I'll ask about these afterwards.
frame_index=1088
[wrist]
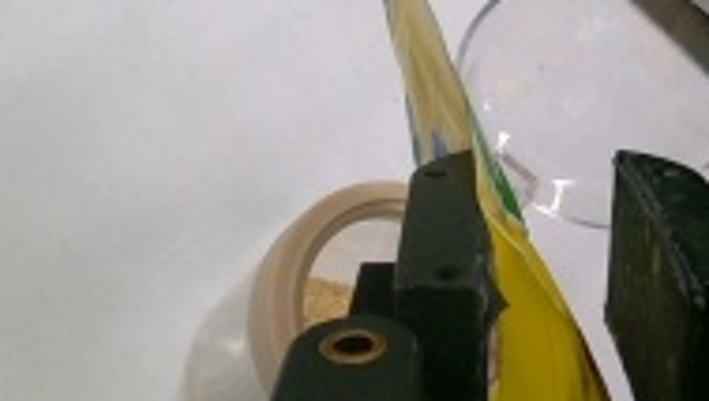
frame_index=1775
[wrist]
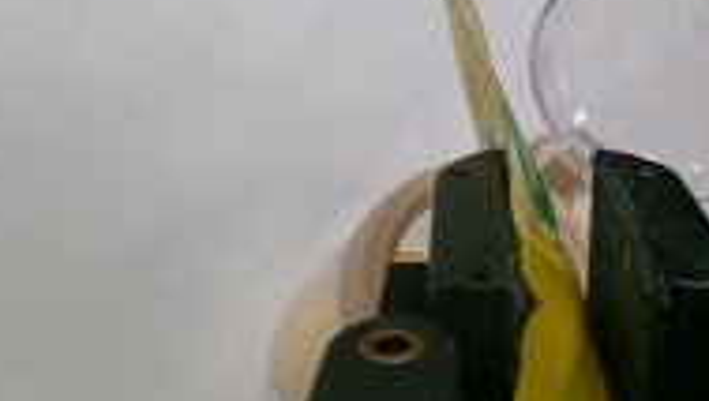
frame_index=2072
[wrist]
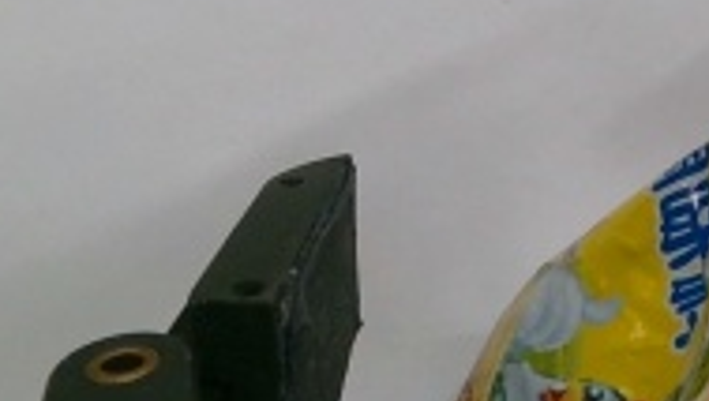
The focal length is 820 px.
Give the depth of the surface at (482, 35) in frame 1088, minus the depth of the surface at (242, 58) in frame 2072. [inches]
-5.8 inches
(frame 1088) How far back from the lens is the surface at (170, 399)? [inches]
about 11.0 inches
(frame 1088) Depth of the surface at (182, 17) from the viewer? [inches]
about 13.2 inches
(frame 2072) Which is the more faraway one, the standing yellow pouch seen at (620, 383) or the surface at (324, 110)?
the surface at (324, 110)
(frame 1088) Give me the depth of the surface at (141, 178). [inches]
about 12.0 inches
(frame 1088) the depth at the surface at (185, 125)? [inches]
about 12.5 inches
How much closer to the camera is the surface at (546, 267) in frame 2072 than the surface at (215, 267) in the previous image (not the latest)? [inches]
3.1 inches
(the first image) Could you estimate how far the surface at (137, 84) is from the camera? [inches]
about 12.5 inches
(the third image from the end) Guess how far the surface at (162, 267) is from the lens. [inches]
about 11.6 inches
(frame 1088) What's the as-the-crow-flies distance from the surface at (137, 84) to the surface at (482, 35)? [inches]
about 6.2 inches
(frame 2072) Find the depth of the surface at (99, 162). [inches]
about 12.2 inches
